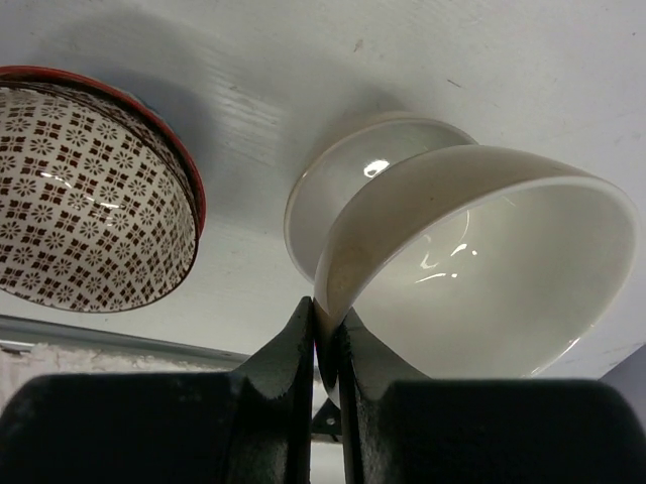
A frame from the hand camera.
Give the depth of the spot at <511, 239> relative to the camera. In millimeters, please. 174 mm
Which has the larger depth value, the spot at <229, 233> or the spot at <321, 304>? the spot at <229, 233>
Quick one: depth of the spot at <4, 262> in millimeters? 183 mm
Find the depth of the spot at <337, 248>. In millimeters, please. 124 mm
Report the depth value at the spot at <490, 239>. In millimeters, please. 180 mm
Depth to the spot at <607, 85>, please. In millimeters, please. 247 mm
